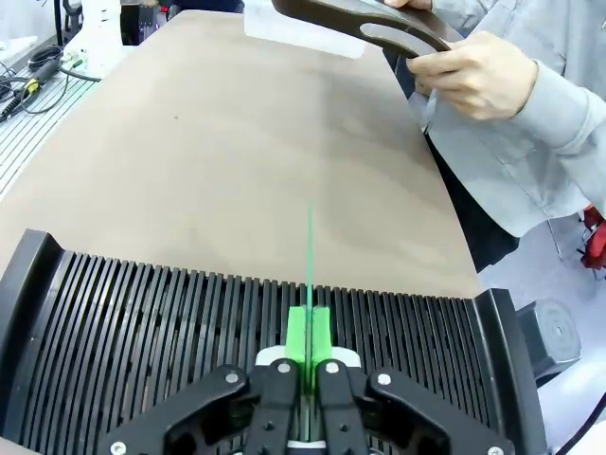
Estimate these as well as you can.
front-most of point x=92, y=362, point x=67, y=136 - point x=92, y=362
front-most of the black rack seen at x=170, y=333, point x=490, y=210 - the black rack seen at x=170, y=333
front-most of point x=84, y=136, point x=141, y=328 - point x=141, y=328
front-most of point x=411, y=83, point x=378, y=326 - point x=378, y=326
